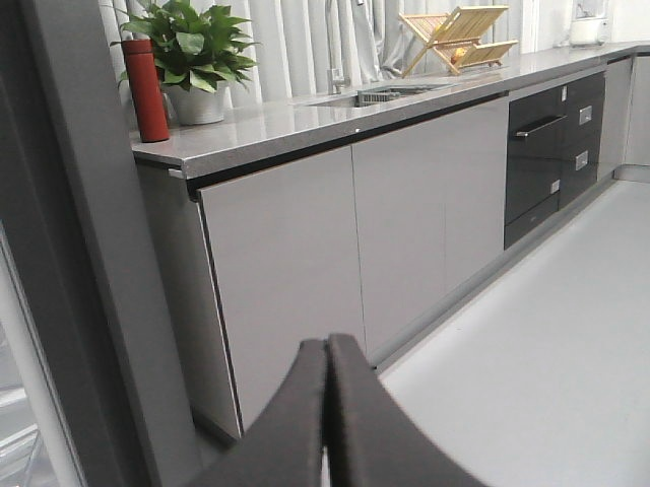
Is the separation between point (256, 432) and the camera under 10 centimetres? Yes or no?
Yes.
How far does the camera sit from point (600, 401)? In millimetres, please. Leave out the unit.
1374
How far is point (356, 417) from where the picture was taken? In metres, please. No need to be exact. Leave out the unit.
0.08
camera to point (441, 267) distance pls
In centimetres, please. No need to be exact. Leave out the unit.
183
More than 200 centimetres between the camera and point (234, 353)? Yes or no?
No.
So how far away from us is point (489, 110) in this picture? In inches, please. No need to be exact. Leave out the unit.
77
